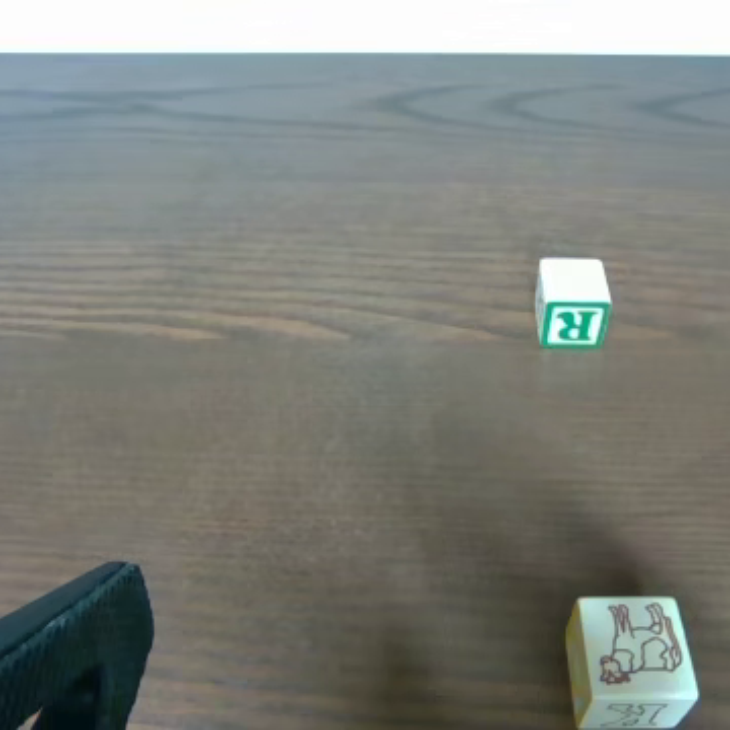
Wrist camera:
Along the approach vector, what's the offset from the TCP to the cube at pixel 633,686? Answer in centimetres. Around 5.3 cm to go.
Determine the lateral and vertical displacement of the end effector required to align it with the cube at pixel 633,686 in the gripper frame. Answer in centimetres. I'd say 5.2 cm to the right and 8.7 cm down.
